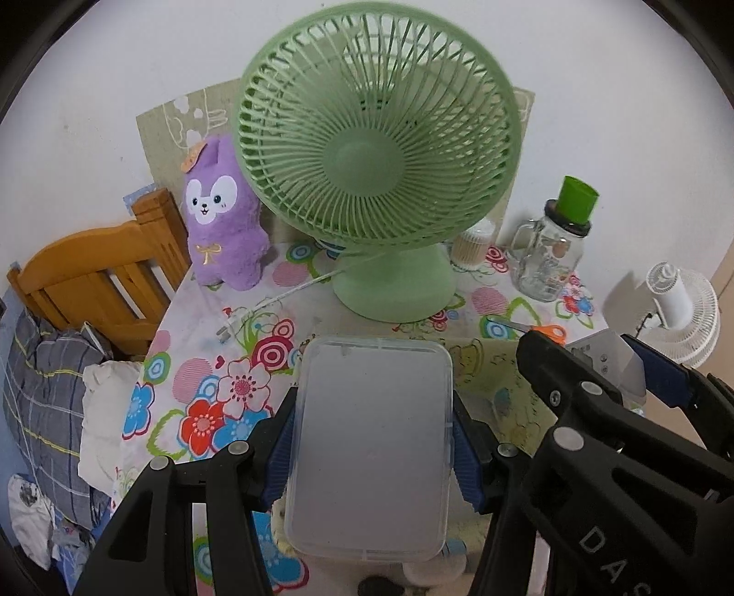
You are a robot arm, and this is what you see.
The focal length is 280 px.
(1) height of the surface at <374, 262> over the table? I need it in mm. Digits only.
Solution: 32
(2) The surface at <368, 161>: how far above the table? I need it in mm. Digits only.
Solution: 213
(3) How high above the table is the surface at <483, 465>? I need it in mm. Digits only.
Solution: 198
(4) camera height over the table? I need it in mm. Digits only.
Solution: 273
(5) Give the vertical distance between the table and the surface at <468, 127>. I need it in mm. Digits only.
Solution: 243
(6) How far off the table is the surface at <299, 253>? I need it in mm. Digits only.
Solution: 0
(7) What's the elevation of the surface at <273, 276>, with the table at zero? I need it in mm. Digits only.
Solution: 0
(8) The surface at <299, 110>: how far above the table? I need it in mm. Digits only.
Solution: 249
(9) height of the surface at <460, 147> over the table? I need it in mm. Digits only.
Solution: 228
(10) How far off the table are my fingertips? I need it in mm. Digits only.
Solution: 150
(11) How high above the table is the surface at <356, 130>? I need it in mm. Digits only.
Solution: 235
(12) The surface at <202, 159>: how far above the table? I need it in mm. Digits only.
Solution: 186
